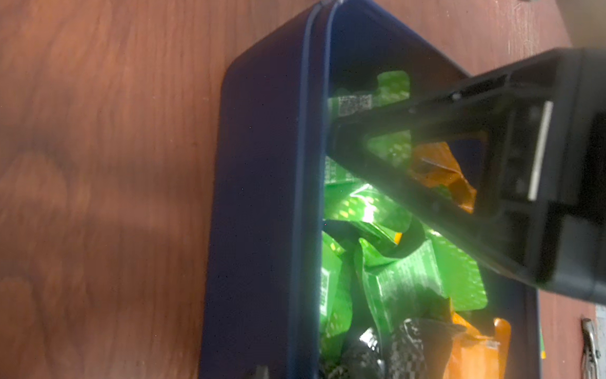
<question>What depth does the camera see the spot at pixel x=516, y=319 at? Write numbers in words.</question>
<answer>Eight inches.</answer>
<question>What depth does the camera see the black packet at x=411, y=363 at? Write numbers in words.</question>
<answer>Seven inches.</answer>
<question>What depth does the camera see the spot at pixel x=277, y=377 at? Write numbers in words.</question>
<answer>Four inches.</answer>
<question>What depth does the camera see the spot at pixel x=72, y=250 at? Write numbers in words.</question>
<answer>Four inches.</answer>
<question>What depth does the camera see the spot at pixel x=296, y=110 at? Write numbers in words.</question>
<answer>Four inches.</answer>
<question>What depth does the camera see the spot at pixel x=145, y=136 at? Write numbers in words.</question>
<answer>Five inches.</answer>
